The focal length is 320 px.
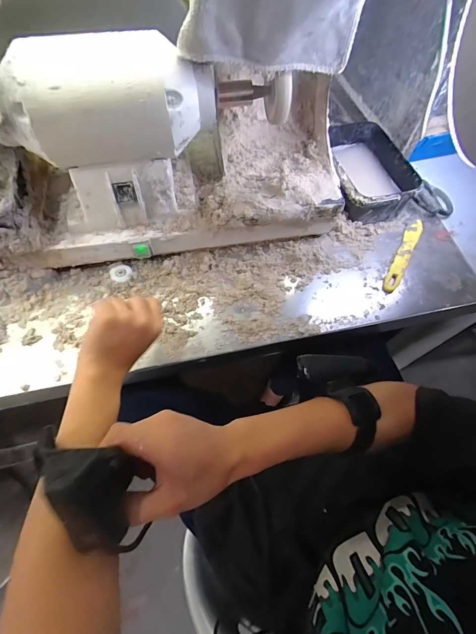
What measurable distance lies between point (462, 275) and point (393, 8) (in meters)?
0.49

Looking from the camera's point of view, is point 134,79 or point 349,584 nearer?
point 349,584

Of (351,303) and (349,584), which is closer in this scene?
(349,584)

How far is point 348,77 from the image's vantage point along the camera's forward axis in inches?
29.05

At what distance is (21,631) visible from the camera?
18.1 centimetres

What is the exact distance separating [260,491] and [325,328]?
241 millimetres

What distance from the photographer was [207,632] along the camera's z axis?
47.2cm

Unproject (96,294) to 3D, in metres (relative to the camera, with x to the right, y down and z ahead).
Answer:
(-0.216, -0.034, 0.494)

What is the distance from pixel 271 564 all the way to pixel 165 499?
0.23 metres

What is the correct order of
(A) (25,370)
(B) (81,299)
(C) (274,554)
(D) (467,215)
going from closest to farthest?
(C) (274,554) < (A) (25,370) < (B) (81,299) < (D) (467,215)

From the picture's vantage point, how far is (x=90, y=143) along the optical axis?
383 millimetres

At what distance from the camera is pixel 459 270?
55.1cm

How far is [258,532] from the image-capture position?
1.332ft

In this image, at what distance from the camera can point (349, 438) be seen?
1.023 feet

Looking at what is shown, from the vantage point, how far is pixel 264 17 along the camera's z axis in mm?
328

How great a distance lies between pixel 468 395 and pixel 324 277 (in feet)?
4.86

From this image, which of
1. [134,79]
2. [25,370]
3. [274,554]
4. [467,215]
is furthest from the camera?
[467,215]

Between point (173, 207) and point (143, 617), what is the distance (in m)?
1.18

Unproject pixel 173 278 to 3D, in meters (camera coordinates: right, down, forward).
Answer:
(-0.100, -0.060, 0.504)

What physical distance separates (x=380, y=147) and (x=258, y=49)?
1.202ft

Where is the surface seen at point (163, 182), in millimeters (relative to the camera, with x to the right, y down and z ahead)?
(-100, -181, 434)

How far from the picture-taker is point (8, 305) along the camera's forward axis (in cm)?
47.5

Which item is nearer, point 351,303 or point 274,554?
point 274,554
